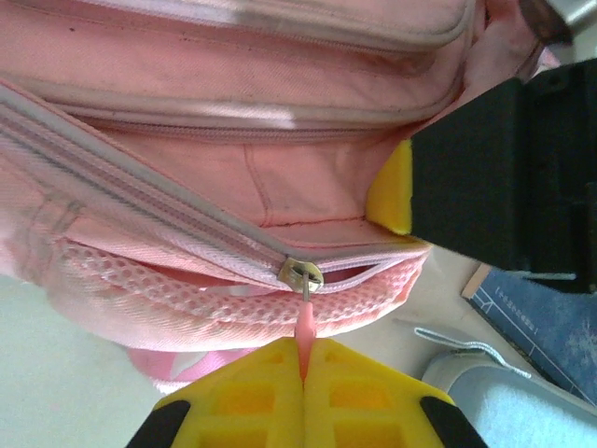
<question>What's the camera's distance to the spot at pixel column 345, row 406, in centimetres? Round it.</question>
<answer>7</answer>
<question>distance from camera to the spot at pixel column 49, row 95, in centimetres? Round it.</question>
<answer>10</answer>
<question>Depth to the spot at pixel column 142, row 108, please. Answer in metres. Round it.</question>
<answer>0.11</answer>
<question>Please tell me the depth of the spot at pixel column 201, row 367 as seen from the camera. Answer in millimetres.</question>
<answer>154</answer>
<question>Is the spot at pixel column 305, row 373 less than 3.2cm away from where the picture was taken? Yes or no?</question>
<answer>no</answer>
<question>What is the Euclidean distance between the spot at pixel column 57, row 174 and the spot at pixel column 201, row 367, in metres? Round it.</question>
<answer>0.10</answer>
